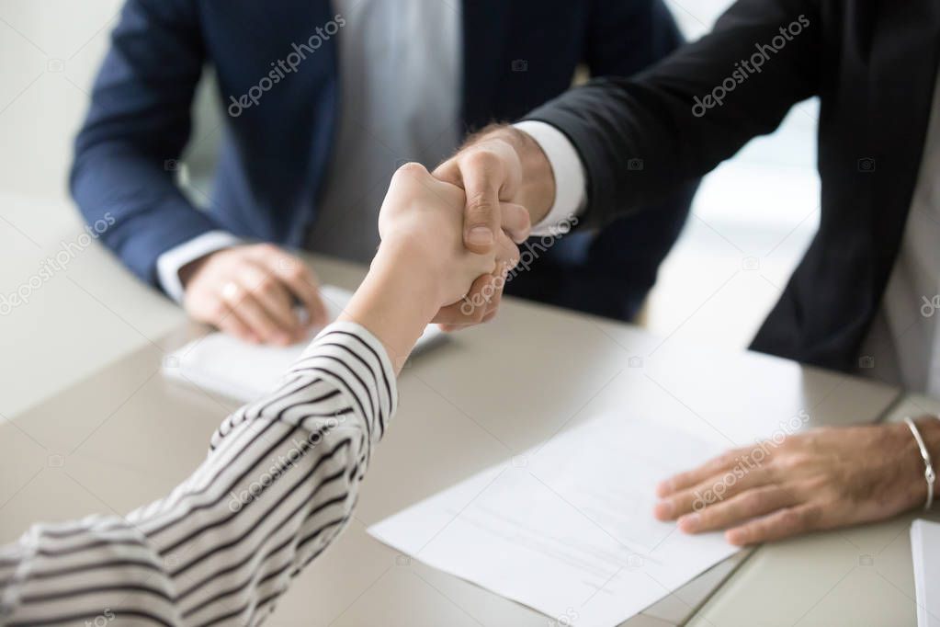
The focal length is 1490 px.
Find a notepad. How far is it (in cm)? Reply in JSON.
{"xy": [250, 359], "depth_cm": 115.5}
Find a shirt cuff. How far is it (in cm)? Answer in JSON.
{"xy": [562, 177], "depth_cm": 111.8}
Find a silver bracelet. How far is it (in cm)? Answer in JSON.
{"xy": [927, 462], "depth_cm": 100.0}
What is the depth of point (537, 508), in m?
0.99
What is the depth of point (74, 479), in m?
1.01
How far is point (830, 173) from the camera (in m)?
1.23
